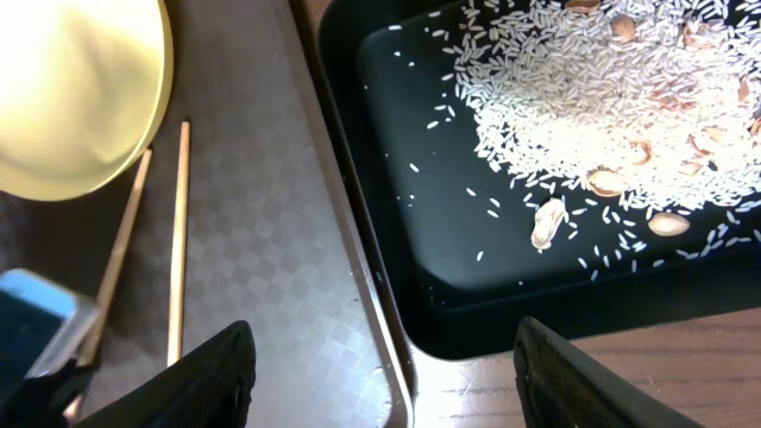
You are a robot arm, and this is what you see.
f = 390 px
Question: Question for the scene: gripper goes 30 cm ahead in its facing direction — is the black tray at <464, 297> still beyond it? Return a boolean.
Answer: false

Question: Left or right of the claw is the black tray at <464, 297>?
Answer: Right, that's it.

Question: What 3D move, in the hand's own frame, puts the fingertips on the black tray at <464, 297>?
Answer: Shift 5.1 cm to the right, 6.9 cm down and 11.4 cm forward.

